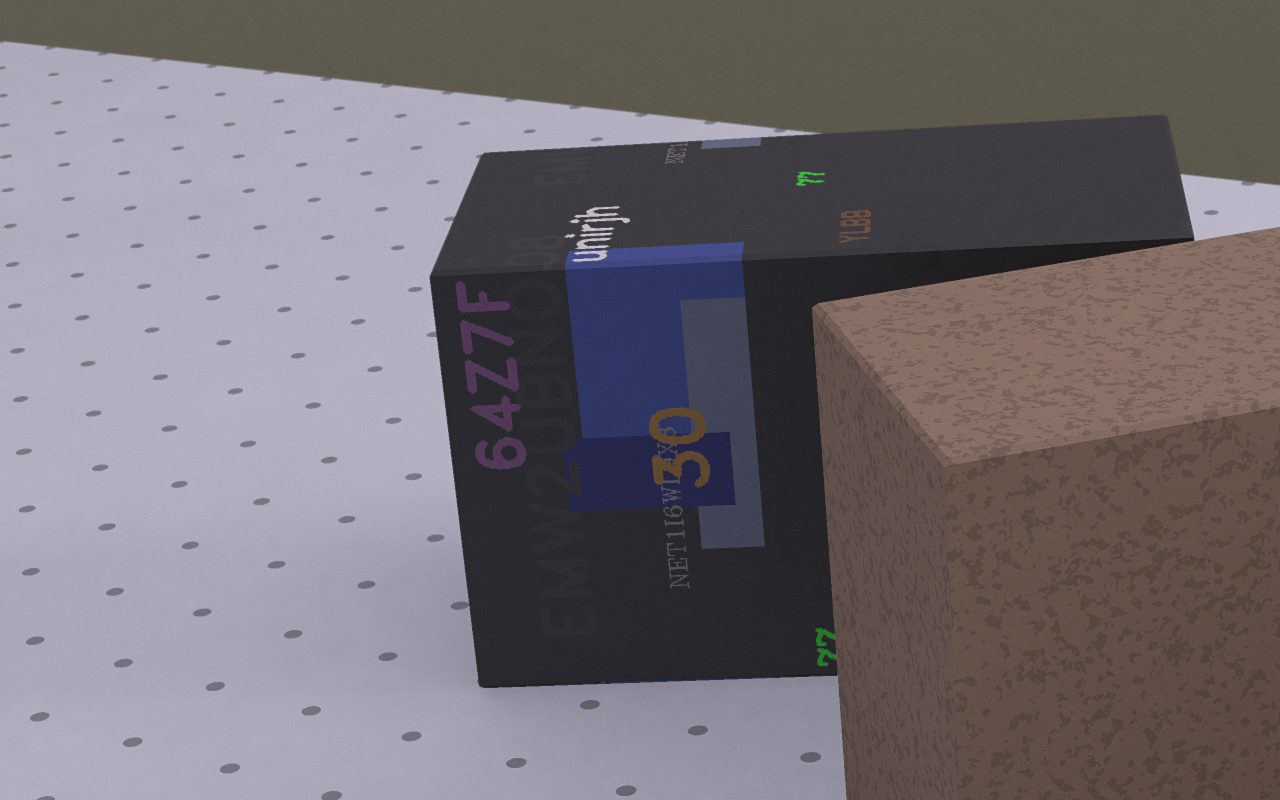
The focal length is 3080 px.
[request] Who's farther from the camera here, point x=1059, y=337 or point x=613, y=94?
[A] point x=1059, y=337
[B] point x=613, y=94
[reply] B
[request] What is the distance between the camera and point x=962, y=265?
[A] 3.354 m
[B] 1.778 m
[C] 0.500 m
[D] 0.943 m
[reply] C
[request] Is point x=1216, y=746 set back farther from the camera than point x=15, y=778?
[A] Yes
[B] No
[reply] B
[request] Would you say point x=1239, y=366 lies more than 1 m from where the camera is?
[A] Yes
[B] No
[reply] B
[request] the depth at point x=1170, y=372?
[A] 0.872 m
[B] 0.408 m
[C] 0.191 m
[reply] B
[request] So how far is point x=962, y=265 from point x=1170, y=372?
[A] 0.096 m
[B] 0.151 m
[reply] A
